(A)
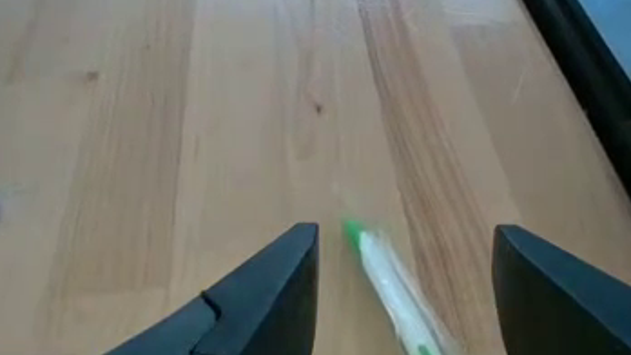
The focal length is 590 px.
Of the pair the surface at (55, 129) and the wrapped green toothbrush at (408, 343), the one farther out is the surface at (55, 129).
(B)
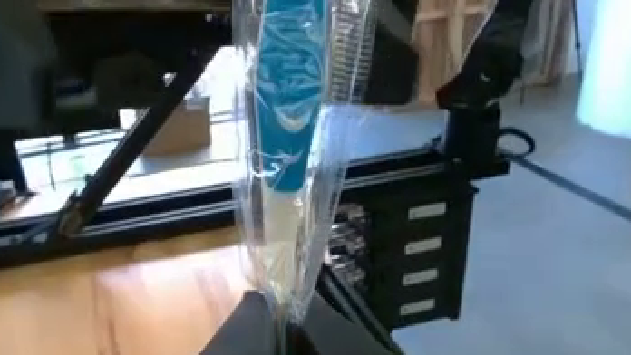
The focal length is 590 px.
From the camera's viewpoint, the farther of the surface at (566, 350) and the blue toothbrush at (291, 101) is the surface at (566, 350).
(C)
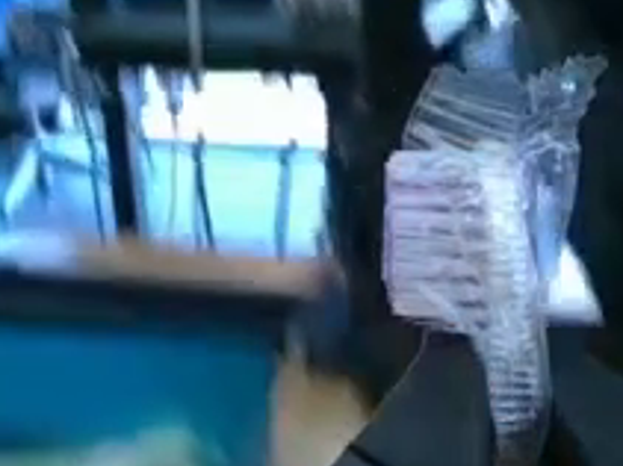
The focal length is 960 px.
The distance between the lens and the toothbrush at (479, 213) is 99 mm.
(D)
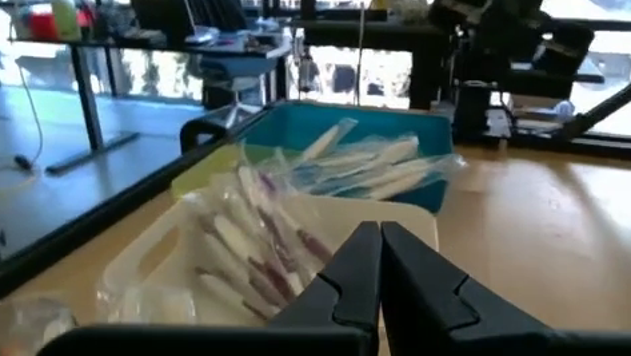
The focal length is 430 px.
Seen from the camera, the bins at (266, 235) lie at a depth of 316 mm.
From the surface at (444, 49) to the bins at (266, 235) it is 900 mm.
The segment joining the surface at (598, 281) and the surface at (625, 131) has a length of 458 mm.
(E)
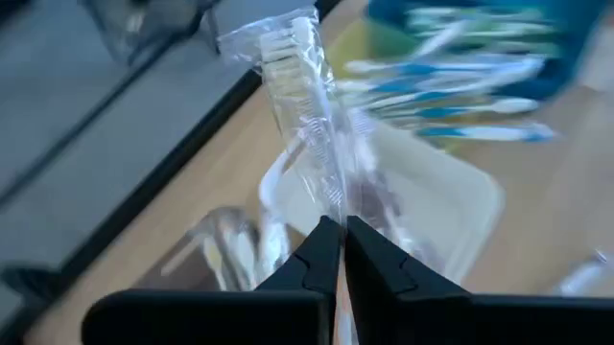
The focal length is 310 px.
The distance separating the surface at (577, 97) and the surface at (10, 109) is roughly 2297 mm.
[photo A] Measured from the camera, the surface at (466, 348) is 204 mm away.
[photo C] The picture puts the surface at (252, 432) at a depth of 501 mm.
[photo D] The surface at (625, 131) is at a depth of 704 mm.
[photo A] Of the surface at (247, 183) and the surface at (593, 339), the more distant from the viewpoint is the surface at (247, 183).
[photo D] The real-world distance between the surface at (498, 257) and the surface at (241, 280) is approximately 251 mm.
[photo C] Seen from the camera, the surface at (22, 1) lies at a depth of 2333 mm.
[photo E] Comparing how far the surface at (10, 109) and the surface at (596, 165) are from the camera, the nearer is the surface at (596, 165).
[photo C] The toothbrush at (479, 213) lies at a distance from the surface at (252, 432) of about 418 mm.
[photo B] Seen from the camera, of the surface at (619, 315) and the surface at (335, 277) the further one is the surface at (619, 315).
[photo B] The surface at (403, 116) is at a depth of 3514 mm.
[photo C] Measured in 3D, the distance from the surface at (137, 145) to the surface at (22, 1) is 432 mm.
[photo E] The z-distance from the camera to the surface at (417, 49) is 369 mm.
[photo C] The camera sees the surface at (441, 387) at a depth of 88 mm.
